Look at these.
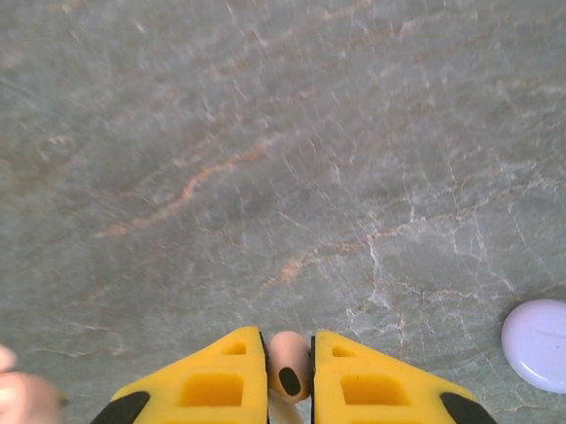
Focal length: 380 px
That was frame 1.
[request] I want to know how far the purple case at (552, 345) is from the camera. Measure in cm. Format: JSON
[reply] {"value_cm": 20.0}
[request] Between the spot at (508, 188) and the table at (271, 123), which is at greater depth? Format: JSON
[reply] {"value": "table at (271, 123)"}
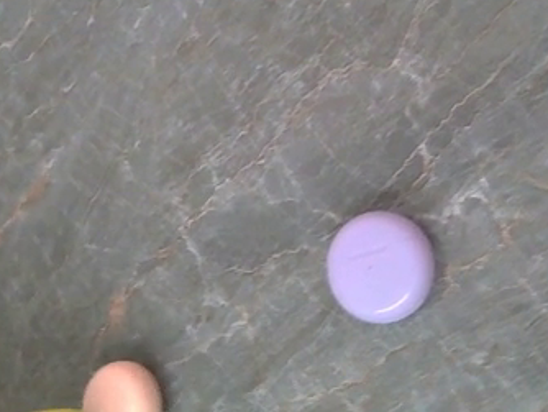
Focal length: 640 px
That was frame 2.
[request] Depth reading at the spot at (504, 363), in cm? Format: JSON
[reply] {"value_cm": 26.3}
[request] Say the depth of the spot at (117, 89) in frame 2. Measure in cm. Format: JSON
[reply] {"value_cm": 39.1}
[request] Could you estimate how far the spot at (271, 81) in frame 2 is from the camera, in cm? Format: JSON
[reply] {"value_cm": 33.6}
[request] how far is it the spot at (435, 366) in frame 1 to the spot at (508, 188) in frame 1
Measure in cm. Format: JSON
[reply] {"value_cm": 12.5}
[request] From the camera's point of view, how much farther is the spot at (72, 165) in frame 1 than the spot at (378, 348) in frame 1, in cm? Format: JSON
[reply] {"value_cm": 12.5}
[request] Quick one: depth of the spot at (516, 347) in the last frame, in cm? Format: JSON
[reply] {"value_cm": 26.1}
